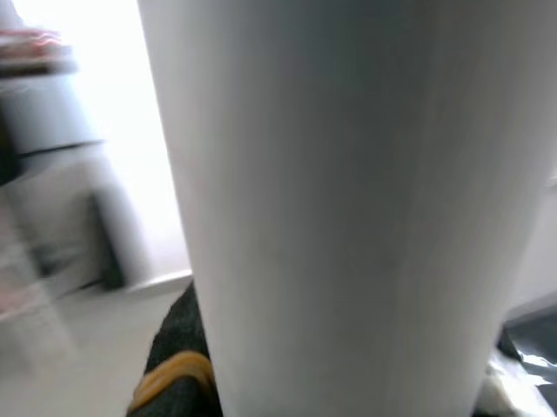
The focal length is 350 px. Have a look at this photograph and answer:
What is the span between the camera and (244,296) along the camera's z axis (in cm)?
6.1

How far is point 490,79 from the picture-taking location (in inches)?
1.91

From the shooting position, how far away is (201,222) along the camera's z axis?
63 millimetres

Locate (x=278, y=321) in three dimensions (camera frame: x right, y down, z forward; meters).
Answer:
(0.000, 0.020, 0.059)

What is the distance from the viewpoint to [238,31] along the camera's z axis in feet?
0.17

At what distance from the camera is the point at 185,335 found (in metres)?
0.07

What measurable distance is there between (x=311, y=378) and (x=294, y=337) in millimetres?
11

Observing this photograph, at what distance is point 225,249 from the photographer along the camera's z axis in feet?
0.20

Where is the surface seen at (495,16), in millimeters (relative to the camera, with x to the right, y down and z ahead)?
(30, -26, 48)

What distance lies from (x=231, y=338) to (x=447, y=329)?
4.0 centimetres

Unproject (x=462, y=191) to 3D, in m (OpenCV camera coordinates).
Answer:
(0.027, -0.002, 0.051)

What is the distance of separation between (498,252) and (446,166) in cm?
2.0

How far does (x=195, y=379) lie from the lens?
0.07 m

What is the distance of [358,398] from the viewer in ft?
0.23

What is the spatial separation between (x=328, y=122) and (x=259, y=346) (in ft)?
0.14

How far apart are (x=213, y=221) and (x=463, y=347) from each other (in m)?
0.05

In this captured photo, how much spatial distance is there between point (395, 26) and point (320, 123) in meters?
0.02

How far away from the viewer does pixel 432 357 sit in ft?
0.21
